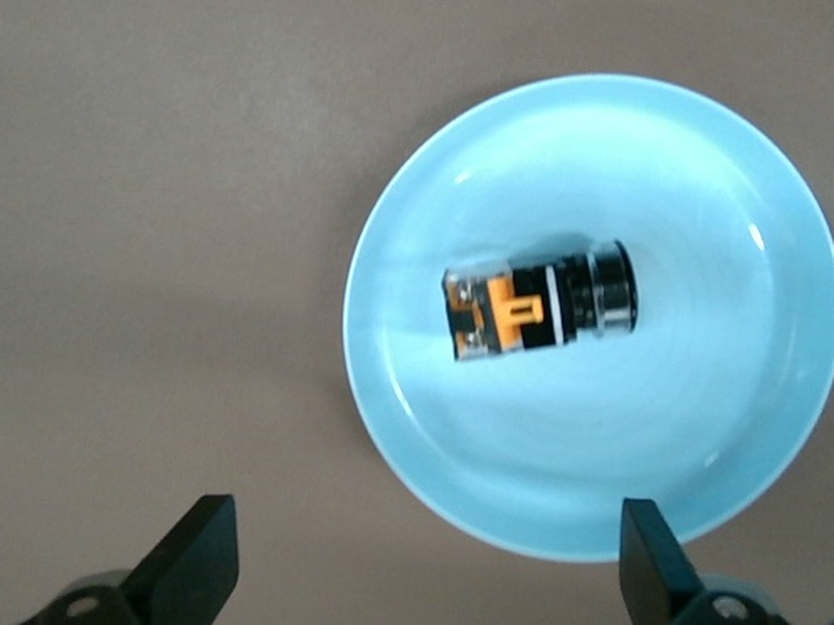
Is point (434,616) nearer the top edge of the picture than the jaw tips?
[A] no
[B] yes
[A] no
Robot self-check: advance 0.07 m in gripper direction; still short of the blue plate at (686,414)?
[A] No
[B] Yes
[B] Yes
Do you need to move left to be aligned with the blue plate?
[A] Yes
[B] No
[B] No
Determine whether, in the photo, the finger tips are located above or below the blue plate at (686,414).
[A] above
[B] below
[B] below
